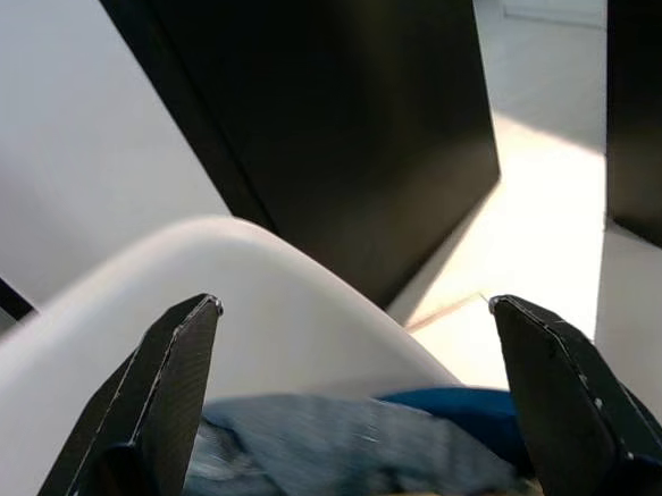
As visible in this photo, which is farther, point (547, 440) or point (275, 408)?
point (275, 408)

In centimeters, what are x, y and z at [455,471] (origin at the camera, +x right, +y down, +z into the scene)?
(5.5, 9.9, 20.4)

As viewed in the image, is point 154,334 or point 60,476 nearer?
point 60,476

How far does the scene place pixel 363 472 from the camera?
0.670 ft

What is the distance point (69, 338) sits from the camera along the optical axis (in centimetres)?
26.8

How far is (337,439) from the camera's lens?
21.5cm

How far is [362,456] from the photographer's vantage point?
0.683 feet

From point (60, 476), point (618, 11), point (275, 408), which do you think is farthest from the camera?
point (618, 11)

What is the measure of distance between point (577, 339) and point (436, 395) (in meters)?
0.16

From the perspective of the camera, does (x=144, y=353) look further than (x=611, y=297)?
No

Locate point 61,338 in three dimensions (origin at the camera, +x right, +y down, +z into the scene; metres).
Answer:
(-0.156, 0.053, 0.266)

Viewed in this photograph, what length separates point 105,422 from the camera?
69 mm

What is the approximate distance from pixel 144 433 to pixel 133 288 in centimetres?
23.3

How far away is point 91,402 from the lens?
72mm

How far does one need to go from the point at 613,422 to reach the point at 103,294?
275 mm

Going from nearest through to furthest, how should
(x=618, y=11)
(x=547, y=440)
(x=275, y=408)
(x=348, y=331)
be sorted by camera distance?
(x=547, y=440)
(x=275, y=408)
(x=348, y=331)
(x=618, y=11)

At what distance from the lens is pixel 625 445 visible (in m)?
0.07

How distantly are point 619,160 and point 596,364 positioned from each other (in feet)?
3.90

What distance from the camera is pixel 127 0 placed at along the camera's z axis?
561 mm

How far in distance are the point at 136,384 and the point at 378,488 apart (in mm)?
159

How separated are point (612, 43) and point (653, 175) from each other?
294 mm

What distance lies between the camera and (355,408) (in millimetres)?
227

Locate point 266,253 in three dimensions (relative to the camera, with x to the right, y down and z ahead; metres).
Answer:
(-0.044, 0.004, 0.315)
